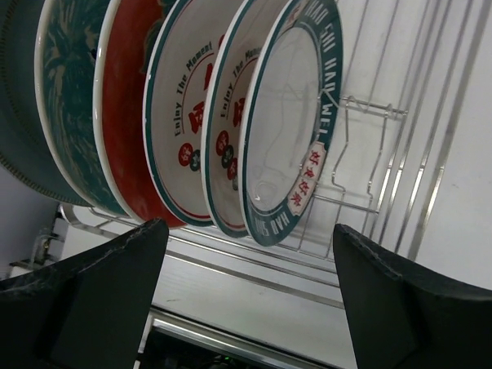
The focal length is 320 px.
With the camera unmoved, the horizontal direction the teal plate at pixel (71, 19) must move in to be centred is right.
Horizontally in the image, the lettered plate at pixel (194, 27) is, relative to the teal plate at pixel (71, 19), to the right.
